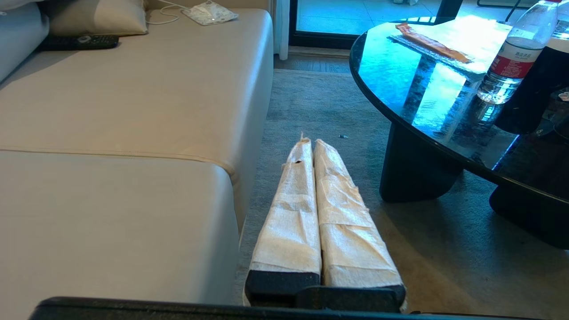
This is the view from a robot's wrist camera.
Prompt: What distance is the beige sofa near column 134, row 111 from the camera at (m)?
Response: It's 0.561 m away.

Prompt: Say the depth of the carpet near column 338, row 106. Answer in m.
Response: It's about 1.368 m away.

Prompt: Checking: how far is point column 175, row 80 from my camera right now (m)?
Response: Approximately 0.646 m.

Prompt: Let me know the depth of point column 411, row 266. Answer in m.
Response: 0.798 m from the camera.

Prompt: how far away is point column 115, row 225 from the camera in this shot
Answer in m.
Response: It's about 0.371 m away.

